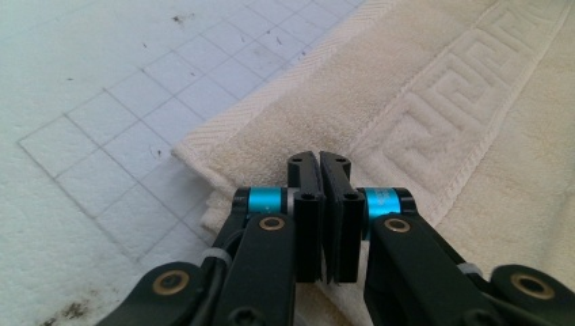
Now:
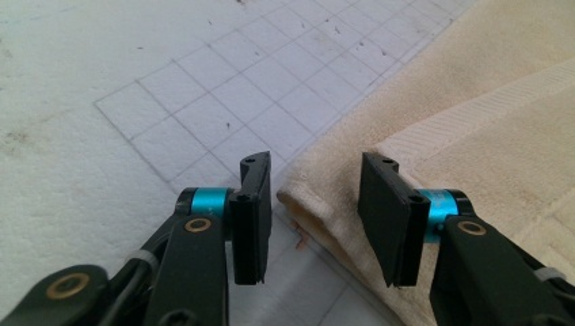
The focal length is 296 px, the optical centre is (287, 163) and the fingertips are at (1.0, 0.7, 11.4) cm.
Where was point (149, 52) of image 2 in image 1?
[79, 82]
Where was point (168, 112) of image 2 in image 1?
[97, 144]
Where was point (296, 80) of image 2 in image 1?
[232, 99]
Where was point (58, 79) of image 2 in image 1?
out of view
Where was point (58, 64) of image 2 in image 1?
out of view
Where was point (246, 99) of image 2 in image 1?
[179, 124]
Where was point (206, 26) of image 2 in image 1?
[141, 50]
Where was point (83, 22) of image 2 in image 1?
[8, 56]
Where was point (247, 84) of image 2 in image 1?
[181, 108]
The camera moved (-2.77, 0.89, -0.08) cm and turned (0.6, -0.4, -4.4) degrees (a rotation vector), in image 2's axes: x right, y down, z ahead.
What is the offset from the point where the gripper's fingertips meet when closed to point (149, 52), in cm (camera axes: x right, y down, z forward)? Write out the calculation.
Match in image 1: (79, 82)
Lens distortion: small
Corrected for the turn = (79, 82) rotated by (-0.6, 0.4, 4.4) degrees = (89, 70)
Disparity in x = 89 - 149 = -60 px
Pixels from centre = 89 - 287 = -198 px
Depth = (focal length × move right - pixels from centre × move ahead) / disparity = (296 × (-2.77) - (-198) × (-0.08)) / (-60) = (-819.92 - 15.84) / (-60) = -835.76 / (-60) = 13.9 cm
Right of the camera = (x - centre x) × depth / focal length = (149 - 287) × 13.9 / 296 = -6.5 cm
Down from the camera = (y - centre y) × depth / focal length = (52 - 163) × 13.9 / 296 = -5.2 cm
From the fingertips = (right, down, depth) - fingertips = (-6.5, -5.2, 13.9) - (1.0, 0.7, 11.4) = (-7.5, -5.9, 2.5) cm
Between the fingers? no
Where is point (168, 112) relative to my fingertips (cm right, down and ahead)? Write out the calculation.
Match in image 1: (97, 144)
Lens distortion: small
Corrected for the turn = (97, 144) rotated by (-0.6, 0.4, 4.4) degrees = (102, 133)
Disparity in x = 102 - 168 = -66 px
Pixels from centre = 102 - 287 = -185 px
Depth = (focal length × move right - pixels from centre × move ahead) / disparity = (296 × (-2.77) - (-185) × (-0.08)) / (-66) = (-819.92 - 14.8) / (-66) = -834.72 / (-66) = 12.6 cm
Right of the camera = (x - centre x) × depth / focal length = (168 - 287) × 12.6 / 296 = -5.1 cm
Down from the camera = (y - centre y) × depth / focal length = (112 - 163) × 12.6 / 296 = -2.2 cm
From the fingertips = (right, down, depth) - fingertips = (-5.1, -2.2, 12.6) - (1.0, 0.7, 11.4) = (-6.1, -2.9, 1.2) cm
Between the fingers? no
